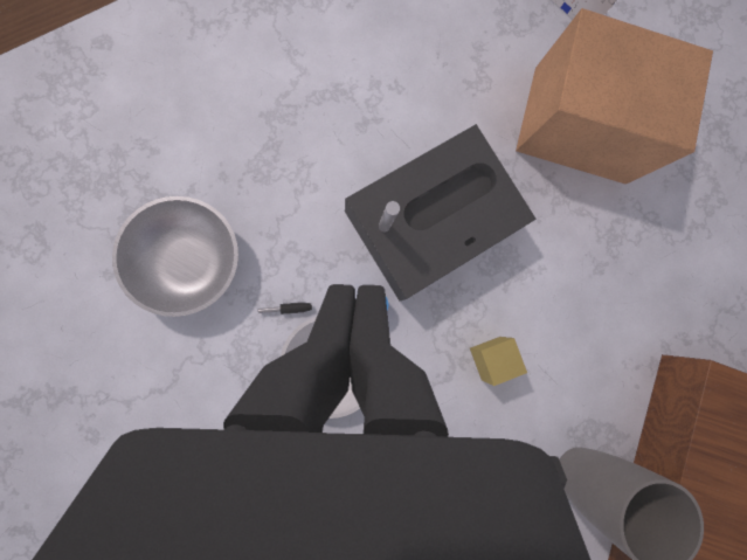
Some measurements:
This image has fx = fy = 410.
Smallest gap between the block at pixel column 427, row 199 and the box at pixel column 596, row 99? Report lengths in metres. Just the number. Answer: 0.039
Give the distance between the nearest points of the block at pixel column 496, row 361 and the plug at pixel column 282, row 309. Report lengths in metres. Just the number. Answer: 0.136
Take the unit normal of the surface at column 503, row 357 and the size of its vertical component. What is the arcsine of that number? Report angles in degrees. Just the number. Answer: 90
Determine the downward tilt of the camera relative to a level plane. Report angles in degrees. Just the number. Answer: 83
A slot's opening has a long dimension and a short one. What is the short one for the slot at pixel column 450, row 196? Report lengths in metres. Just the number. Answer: 0.025
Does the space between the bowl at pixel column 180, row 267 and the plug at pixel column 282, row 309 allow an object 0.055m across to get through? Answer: no
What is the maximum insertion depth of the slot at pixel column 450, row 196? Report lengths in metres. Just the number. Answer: 0.012
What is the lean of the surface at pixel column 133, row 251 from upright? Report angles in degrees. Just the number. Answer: 38
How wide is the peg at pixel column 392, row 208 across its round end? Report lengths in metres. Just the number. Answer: 0.009
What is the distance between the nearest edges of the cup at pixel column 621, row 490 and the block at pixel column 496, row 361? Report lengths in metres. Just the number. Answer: 0.077
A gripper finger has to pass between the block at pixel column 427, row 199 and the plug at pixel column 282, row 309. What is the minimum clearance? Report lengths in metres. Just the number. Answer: 0.063
